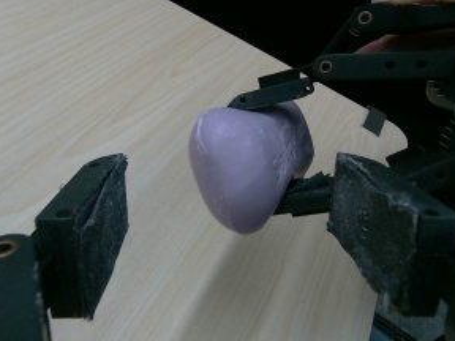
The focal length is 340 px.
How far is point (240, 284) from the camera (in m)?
0.237
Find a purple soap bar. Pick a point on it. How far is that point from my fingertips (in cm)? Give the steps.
Where the fingertips would meet: pixel (233, 174), depth ≈ 11.4 cm
Purple soap bar: pixel (251, 147), depth ≈ 13.0 cm
Forward = object depth − fingertip depth = 13.0 − 11.4 = 1.6 cm
Right of the fingertips ≈ 0.9 cm
Down from the fingertips ≈ -0.9 cm
Straight-line distance = √(forward² + right² + down²) = √(1.6² + 0.9² + (-0.9)²) = 2.0 cm
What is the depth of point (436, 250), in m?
0.067
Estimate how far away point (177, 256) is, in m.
0.239
